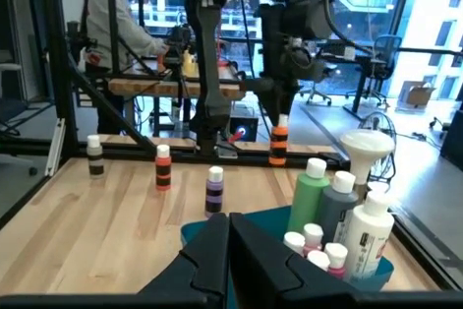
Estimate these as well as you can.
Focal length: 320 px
The tall white bottle at (373,220) has a depth from the camera of 39.2 cm.
The physical length of the tall white bottle at (373,220) comes to roughly 11.4 cm.
In this image, the depth of the big green bottle at (314,181) is roughly 48.0 cm.
